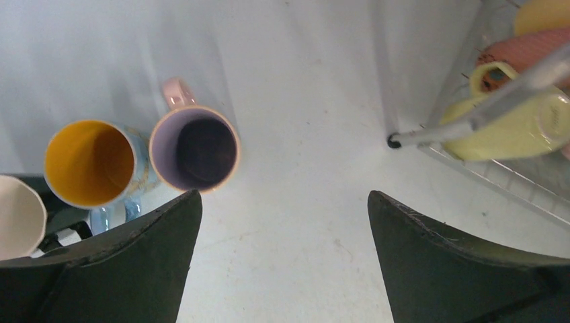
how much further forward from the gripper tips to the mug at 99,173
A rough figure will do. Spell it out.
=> Five inches.
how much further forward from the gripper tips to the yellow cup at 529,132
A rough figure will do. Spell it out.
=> Five inches.
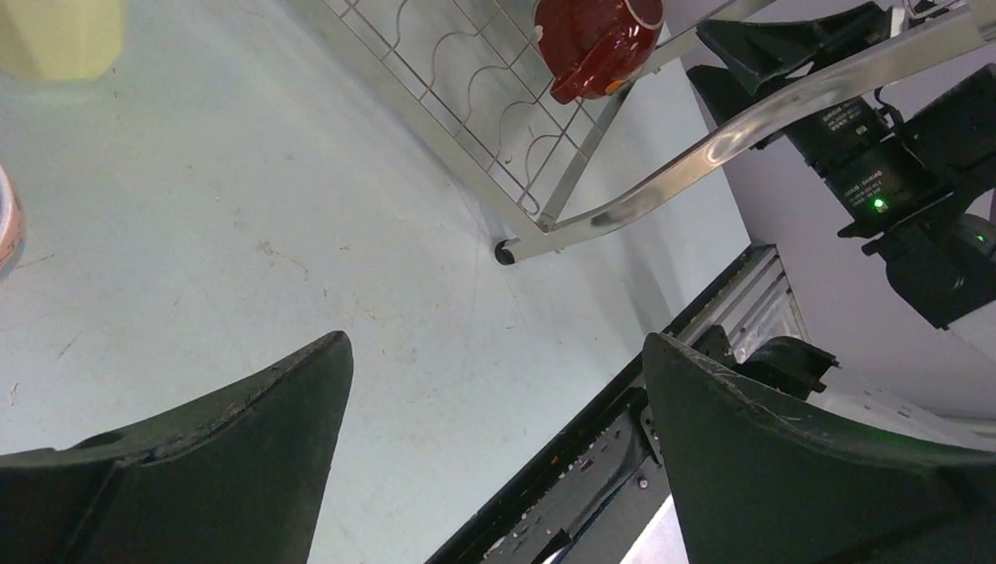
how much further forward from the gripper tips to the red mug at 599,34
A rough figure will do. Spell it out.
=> Fourteen inches.
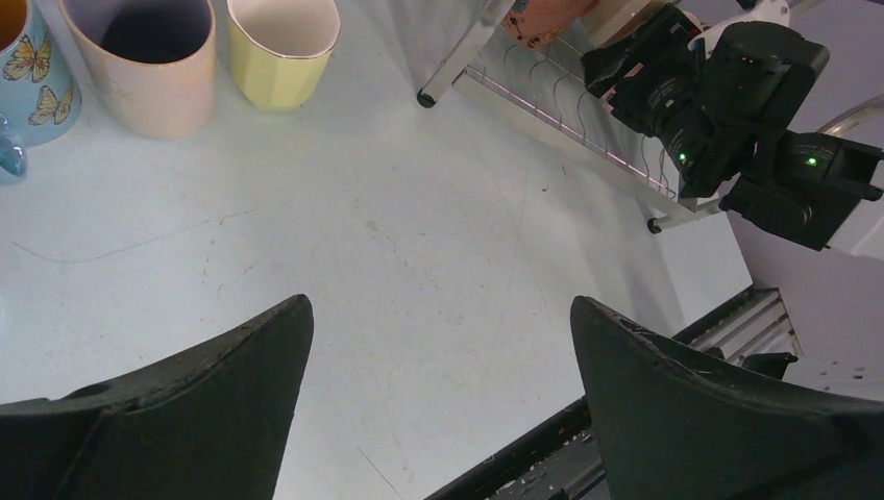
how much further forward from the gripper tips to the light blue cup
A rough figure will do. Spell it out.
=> Eight inches.
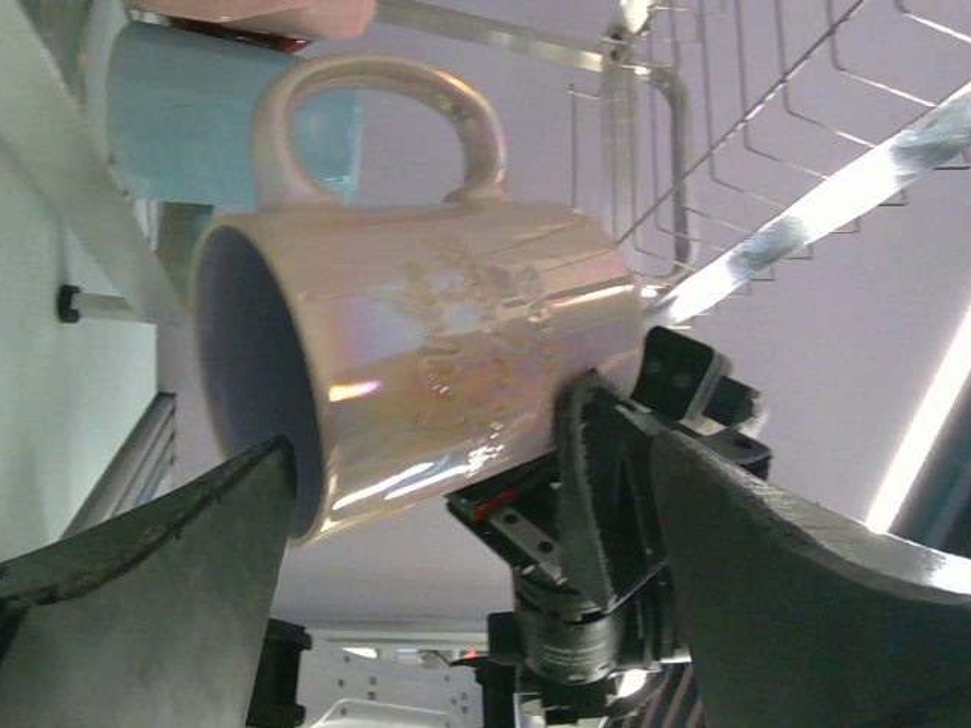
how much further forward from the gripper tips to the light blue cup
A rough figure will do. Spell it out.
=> Eight inches.
